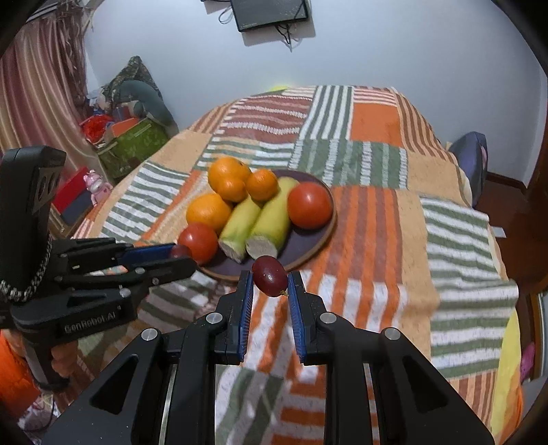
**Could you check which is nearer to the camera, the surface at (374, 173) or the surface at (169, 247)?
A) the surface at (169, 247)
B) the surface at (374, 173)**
A

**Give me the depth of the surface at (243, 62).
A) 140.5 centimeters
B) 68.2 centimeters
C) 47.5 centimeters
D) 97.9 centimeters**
D

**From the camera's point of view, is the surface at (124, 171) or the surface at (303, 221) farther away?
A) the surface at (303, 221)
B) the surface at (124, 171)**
B

